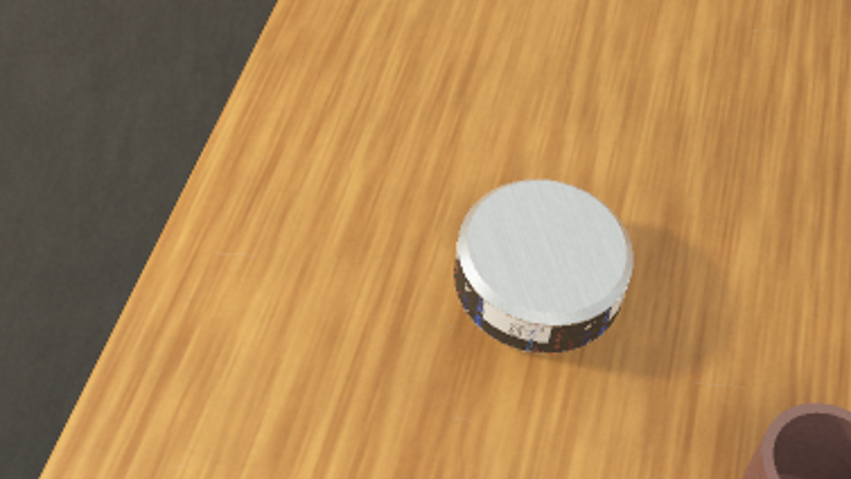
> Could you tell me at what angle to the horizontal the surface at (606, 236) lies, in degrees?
0 degrees
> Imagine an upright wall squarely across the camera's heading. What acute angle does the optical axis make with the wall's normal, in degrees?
55 degrees
